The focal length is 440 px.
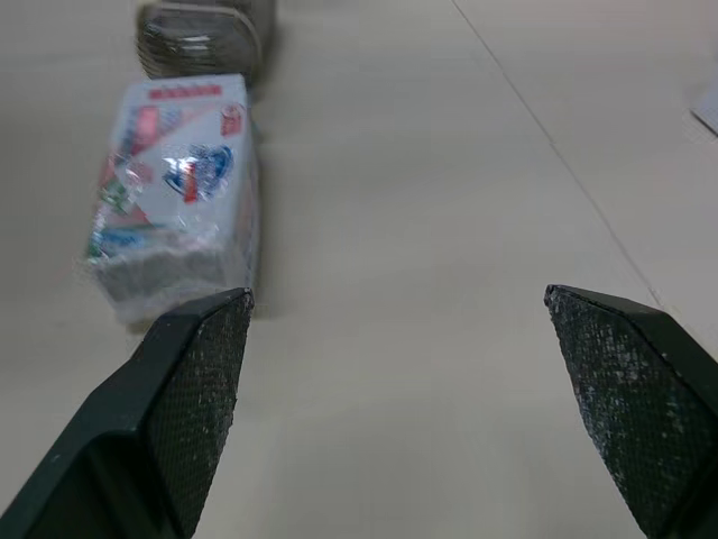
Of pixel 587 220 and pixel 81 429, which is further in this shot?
pixel 587 220

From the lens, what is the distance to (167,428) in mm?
61

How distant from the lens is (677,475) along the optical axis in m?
0.062

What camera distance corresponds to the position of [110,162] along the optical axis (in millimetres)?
175

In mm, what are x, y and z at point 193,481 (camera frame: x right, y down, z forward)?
(-27, 34, 70)

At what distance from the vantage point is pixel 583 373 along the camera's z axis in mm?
87

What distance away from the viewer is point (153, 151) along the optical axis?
18.0 cm

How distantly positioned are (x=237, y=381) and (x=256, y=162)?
14.0cm

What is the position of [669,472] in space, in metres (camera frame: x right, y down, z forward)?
(0.045, 0.030, 0.063)

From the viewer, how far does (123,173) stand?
0.171m

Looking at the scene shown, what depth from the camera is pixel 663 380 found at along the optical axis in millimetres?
64

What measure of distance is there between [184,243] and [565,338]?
123mm

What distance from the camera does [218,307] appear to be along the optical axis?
83mm

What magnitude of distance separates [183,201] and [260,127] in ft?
0.277

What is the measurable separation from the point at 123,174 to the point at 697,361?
186 millimetres

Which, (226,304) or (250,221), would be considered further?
(250,221)

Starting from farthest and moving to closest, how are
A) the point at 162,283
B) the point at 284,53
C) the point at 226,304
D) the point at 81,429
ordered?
the point at 284,53
the point at 162,283
the point at 226,304
the point at 81,429

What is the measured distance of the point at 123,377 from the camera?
6.2cm

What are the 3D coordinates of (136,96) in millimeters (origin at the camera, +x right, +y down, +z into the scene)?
(-105, -81, 203)

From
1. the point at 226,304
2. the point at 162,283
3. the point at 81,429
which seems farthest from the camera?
the point at 162,283

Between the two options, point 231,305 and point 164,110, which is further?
point 164,110

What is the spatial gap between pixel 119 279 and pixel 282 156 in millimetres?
100

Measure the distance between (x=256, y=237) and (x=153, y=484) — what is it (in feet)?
0.446
